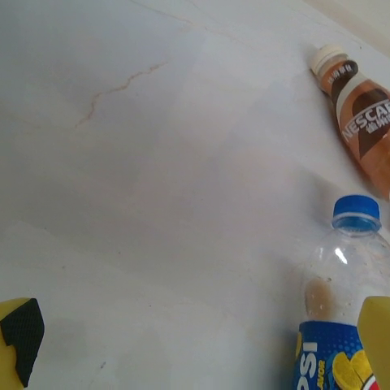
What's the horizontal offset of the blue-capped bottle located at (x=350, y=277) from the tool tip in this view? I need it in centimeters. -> 9.9 cm right
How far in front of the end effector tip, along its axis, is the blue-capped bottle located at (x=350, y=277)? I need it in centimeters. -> 9.5 cm
